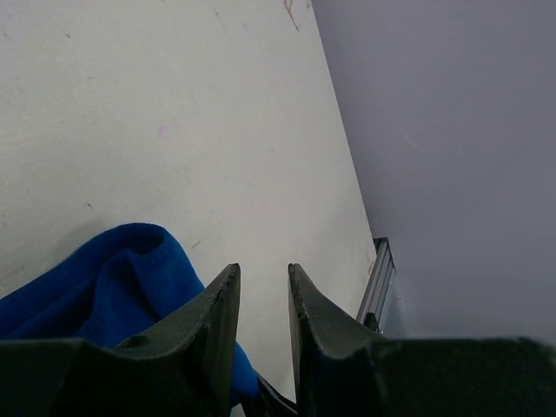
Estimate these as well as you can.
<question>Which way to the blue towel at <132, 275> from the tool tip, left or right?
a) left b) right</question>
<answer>a)</answer>
